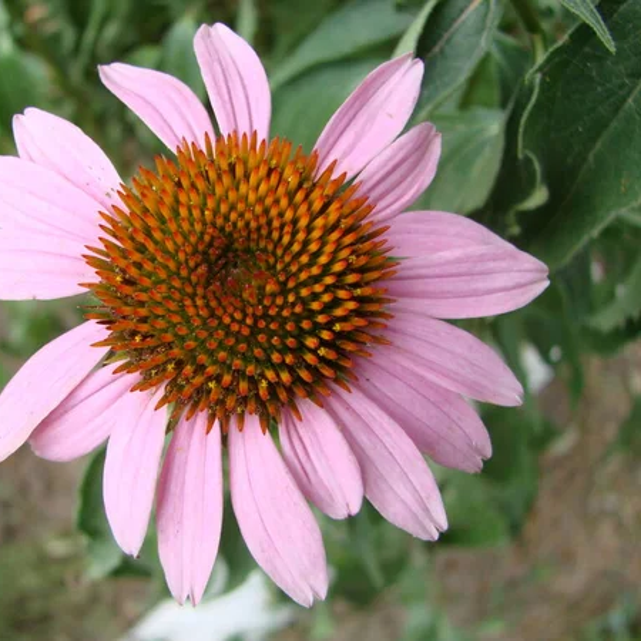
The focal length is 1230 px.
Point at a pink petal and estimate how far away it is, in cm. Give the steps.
Pixel: (190, 507)
Edge pixels: (183, 603), (197, 415)
Apparent span = sqrt((197 - 183)^2 + (603 - 415)^2) = 189 px
True span ≈ 2.2 cm
Depth = focal length * true span / apparent span = 1230 * 2.2 / 189 = 14.3 cm
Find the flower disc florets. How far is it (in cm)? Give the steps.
Pixel: (241, 279)
Edge pixels: (90, 288), (392, 268)
Apparent span = sqrt((392 - 90)^2 + (288 - 268)^2) = 303 px
True span ≈ 3.7 cm
Depth = focal length * true span / apparent span = 1230 * 3.7 / 303 = 15.0 cm
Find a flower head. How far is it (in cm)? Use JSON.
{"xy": [247, 315], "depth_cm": 14.7}
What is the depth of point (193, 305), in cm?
14.8
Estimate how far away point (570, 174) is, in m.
0.15
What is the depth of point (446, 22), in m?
0.15
